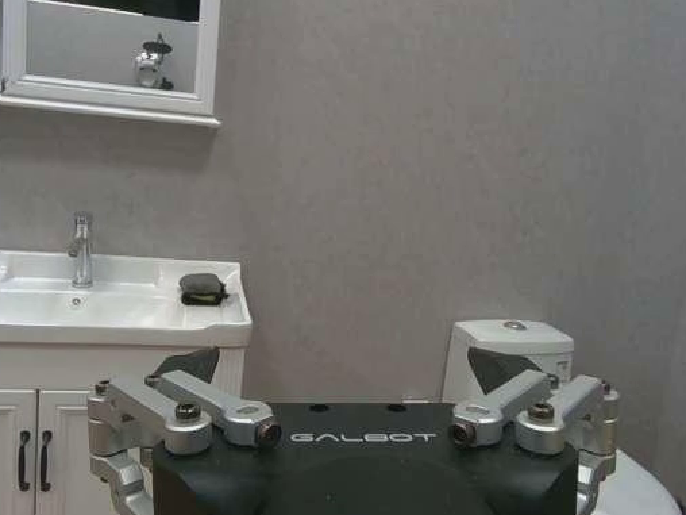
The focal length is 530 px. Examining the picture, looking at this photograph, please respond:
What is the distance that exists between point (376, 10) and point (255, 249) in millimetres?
740

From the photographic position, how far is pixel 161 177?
1356mm

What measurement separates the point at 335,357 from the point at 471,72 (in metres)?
0.934

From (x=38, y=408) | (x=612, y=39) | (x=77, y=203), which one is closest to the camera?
(x=38, y=408)

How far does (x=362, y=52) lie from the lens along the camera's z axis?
1.431m

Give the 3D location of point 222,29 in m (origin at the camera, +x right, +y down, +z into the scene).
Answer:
(-0.314, -0.593, 1.321)

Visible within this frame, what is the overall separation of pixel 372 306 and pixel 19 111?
107.6 centimetres

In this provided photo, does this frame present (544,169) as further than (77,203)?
Yes

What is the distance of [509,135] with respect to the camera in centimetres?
159.7

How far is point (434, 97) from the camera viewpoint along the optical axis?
1.512m

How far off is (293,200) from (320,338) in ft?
1.371

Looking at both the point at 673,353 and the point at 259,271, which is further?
the point at 673,353

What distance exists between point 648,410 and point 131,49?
2046 mm

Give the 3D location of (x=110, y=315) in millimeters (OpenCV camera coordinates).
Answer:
(-566, 141, 1252)

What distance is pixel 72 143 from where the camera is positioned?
4.207 feet

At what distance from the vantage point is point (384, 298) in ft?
5.223

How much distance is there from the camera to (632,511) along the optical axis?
1196 mm

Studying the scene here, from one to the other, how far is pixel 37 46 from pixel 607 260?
1767 millimetres

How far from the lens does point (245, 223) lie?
4.722ft

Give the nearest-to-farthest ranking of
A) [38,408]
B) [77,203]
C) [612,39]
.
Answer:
[38,408] < [77,203] < [612,39]

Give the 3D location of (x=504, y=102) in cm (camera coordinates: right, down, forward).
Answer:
(48.2, -46.6, 157.2)

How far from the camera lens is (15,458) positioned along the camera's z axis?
0.959m

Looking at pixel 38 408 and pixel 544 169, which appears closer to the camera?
pixel 38 408
